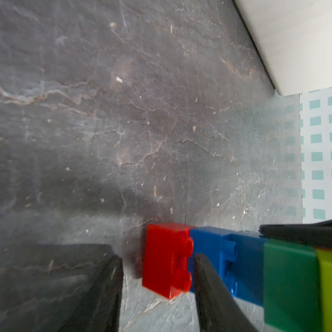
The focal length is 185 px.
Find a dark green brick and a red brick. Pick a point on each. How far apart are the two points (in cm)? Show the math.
Dark green brick: at (291, 284), depth ≈ 8.1 cm
Red brick: at (167, 258), depth ≈ 9.9 cm
Difference across the image ≈ 5.3 cm
Depth difference = 9.9 − 8.1 = 1.8 cm
Straight-line distance = √(difference across the image² + depth difference²) = √(5.3² + 1.8²) = 5.6 cm
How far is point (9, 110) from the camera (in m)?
0.068
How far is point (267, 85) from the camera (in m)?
0.338
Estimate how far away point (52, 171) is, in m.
0.078
